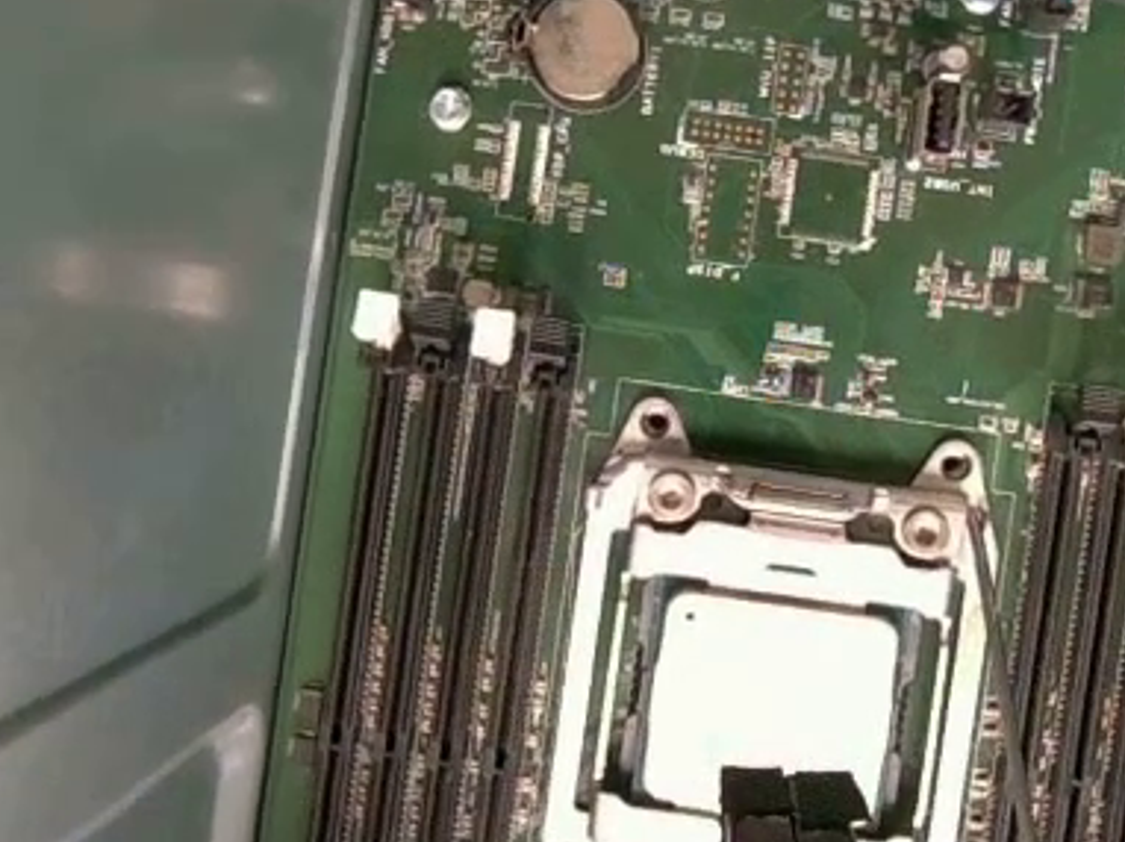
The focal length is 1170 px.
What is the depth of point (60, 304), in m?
0.132
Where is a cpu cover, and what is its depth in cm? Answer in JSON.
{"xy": [587, 693], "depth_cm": 21.5}
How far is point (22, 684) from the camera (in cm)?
13.5
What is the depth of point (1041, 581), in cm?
21.1
